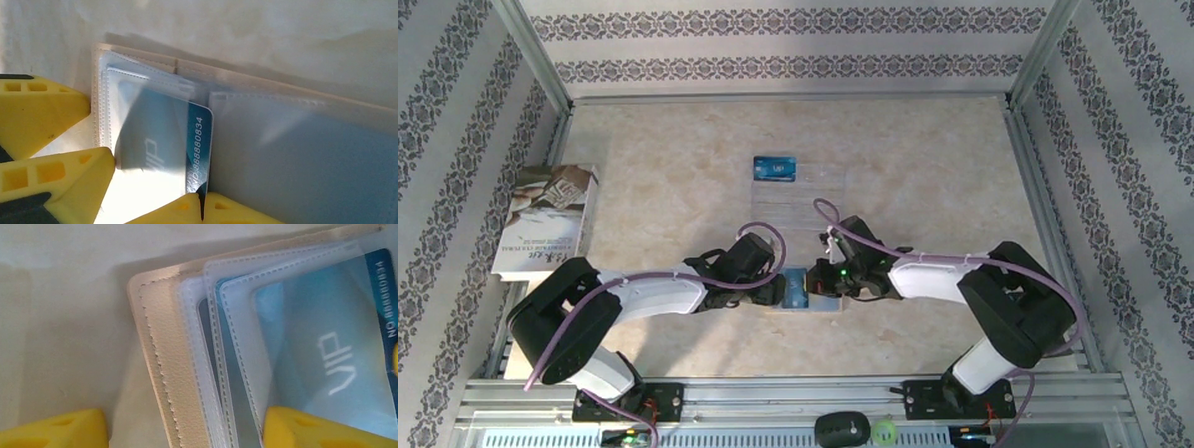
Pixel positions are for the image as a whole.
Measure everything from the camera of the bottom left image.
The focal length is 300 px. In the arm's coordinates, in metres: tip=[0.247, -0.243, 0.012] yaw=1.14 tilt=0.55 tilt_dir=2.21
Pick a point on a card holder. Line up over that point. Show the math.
Card holder: pixel (163, 354)
Going straight down, the gripper lands at: (177, 415)
Gap right in the image: about -0.005 m
Gap up in the image: about 0.021 m
Image right, in the arm's axes = (cos(yaw), sin(yaw)) = (cos(1.14), sin(1.14)) = (0.418, 0.909)
Image up, in the arm's axes = (-sin(yaw), cos(yaw)) = (-0.909, 0.418)
Move = gap right * image right + gap up * image up = -0.005 * (0.418, 0.909) + 0.021 * (-0.909, 0.418) = (-0.021, 0.004) m
Goal = tip + move = (0.247, -0.243) + (-0.021, 0.004) = (0.226, -0.239) m
Length of the move = sqrt((-0.021)^2 + 0.004^2) = 0.021 m
Lined up before the move (within 0.02 m)? 0.021 >= 0.02, so no
